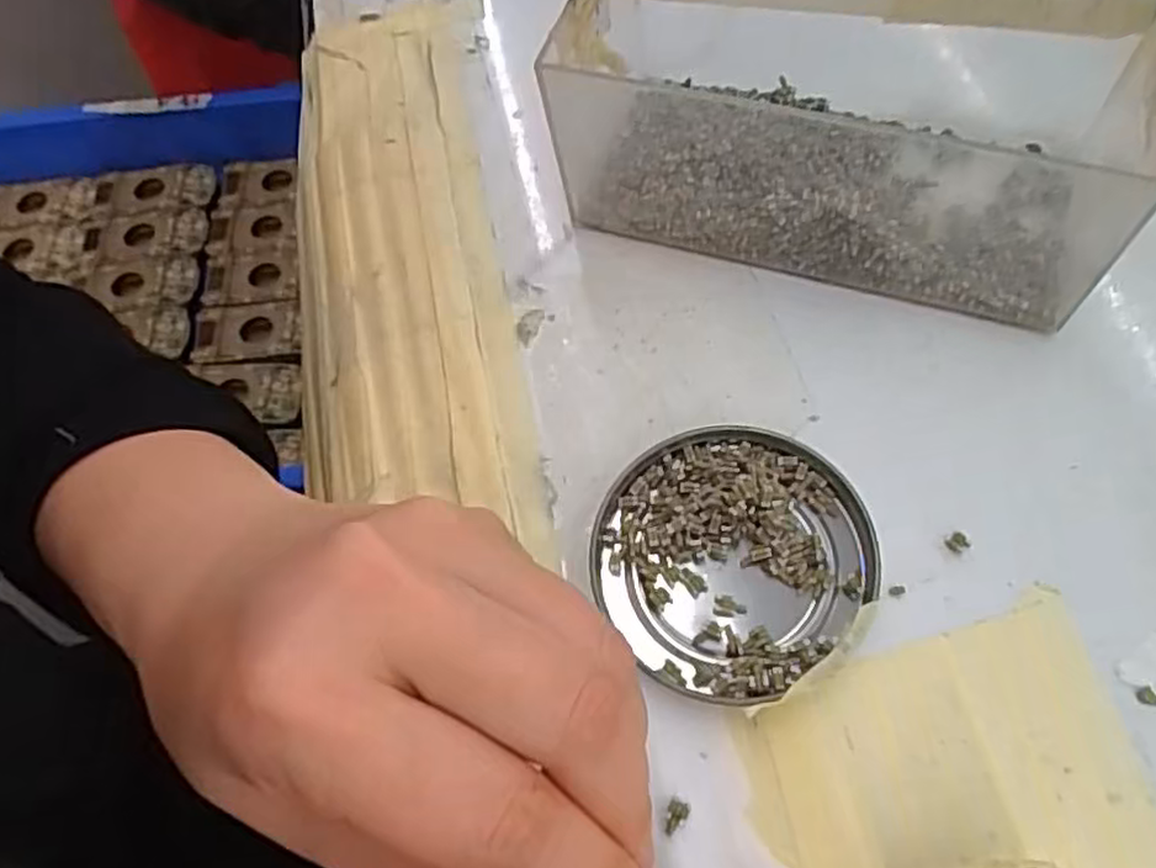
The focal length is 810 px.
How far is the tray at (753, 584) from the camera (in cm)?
23.3
